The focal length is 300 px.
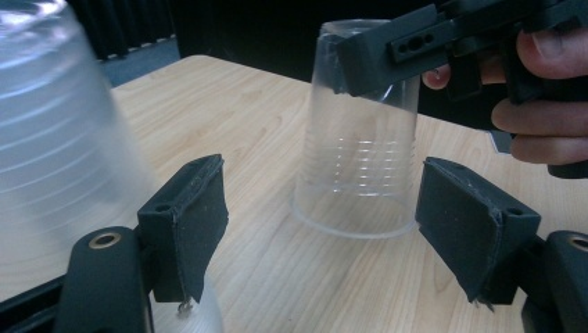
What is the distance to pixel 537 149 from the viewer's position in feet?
0.526

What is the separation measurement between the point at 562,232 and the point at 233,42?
5.180 feet

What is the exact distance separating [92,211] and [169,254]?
34 millimetres

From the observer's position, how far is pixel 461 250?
0.082m

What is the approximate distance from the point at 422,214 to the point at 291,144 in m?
0.247

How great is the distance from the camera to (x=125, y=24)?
205.6 centimetres

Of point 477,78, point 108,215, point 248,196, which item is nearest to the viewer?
point 108,215

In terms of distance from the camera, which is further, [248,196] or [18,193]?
[248,196]

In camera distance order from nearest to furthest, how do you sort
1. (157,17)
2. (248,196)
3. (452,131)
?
1. (248,196)
2. (452,131)
3. (157,17)

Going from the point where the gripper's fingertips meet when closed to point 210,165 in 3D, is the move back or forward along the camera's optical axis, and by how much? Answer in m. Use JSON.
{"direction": "back", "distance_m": 0.019}

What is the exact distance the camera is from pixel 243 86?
45.0cm

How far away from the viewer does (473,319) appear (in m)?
0.197

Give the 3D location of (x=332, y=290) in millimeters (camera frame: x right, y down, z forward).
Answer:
(27, 87, 211)

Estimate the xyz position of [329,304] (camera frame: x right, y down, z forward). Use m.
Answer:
(0.024, 0.093, 0.204)

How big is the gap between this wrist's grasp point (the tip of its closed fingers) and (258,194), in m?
0.174

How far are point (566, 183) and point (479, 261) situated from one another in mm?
318

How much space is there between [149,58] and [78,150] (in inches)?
91.46

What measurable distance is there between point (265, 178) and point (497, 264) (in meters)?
0.241

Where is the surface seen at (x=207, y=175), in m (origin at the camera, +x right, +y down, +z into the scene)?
(-0.026, 0.003, 0.089)

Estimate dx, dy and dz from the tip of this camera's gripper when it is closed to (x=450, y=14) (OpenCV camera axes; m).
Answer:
(0.050, -0.066, 0.001)

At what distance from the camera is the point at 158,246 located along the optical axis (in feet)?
0.228

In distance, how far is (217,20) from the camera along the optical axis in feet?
4.424

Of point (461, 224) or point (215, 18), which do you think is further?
point (215, 18)

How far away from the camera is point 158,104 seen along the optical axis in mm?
408

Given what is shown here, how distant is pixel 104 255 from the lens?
0.061 m

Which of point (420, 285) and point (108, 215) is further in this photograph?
point (420, 285)

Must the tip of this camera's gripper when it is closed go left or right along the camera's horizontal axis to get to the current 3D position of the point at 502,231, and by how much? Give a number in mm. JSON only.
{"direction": "right", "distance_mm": 38}
